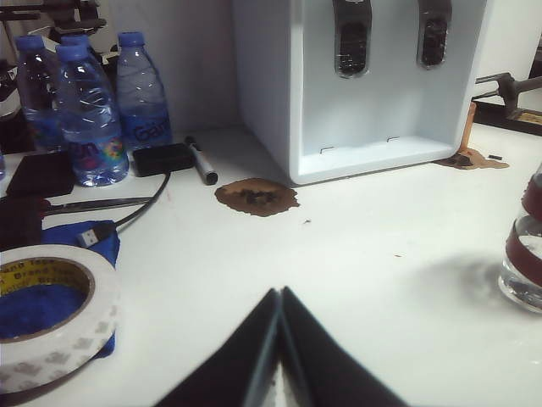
To tow the tape roll closer to the centre of the photo, which side of it should the rope be tied to, right or left? -> right
Cutting a taut straight cable from the camera to each object, which object, the tape roll or the bottle at (x=89, y=112), gets the shorter cable? -> the tape roll
If the picture loses rows of pixels from its top, does the bottle at (x=89, y=112) outlast the tape roll? -> no
Stretching a string straight from the camera to each, which of the tape roll or the bottle at (x=89, y=112) needs more string? -> the bottle
Placing a thin print of this photo face up on a lightbox and looking down, which side would the tape roll appear on: left or right? -> left
